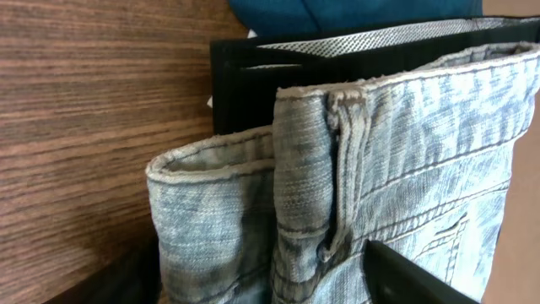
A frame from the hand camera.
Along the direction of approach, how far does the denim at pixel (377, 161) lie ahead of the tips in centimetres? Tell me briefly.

Something like 0.9 centimeters.

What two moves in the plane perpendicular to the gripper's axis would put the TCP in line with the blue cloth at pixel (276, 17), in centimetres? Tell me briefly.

It's 0.3 centimeters right and 7.4 centimeters up.

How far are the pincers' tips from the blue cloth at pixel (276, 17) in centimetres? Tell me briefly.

I estimate 9.0 centimeters.

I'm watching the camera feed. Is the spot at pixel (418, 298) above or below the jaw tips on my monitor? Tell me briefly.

In the image, the spot at pixel (418, 298) is below the jaw tips.

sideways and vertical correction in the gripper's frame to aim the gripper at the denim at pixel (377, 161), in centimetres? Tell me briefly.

It's 3.7 centimeters right and 3.0 centimeters up.

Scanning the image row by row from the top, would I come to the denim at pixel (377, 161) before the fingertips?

Yes.

